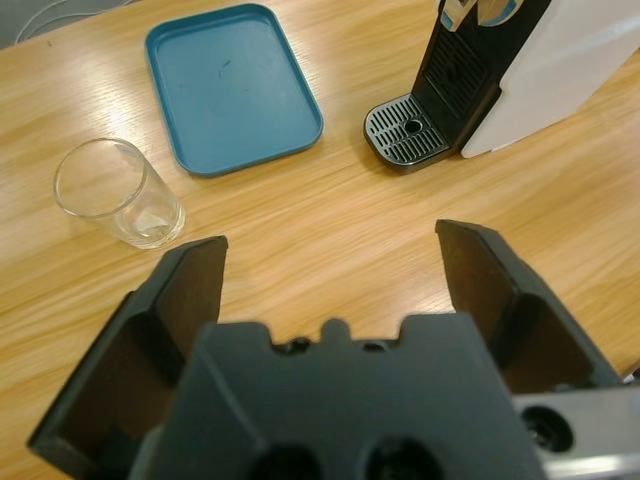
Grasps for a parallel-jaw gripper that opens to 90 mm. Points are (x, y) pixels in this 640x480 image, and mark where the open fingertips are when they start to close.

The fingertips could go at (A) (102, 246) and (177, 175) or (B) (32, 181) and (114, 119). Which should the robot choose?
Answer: A

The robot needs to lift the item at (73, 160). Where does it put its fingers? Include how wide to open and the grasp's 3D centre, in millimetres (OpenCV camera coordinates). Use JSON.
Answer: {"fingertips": [[73, 227], [154, 154]], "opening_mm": 90, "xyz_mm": [-183, -60, 255]}

